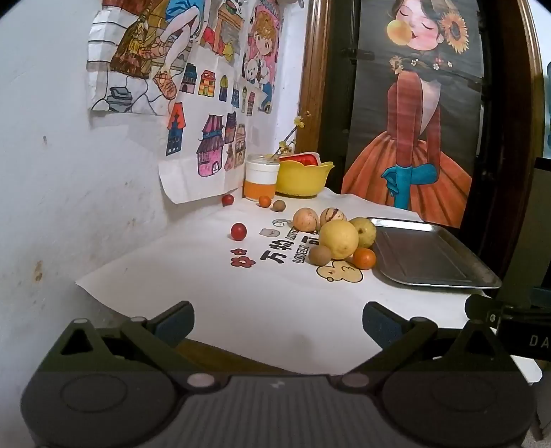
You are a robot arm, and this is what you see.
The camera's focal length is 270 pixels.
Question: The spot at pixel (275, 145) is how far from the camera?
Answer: approximately 88.3 centimeters

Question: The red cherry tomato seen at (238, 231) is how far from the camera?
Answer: approximately 38.7 centimeters

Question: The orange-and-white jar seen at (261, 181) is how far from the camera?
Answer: approximately 62.8 centimeters

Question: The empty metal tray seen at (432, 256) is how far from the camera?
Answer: approximately 40.6 centimeters

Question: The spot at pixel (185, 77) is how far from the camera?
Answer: approximately 33.8 centimeters

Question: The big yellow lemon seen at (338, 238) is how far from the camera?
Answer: approximately 34.5 centimeters

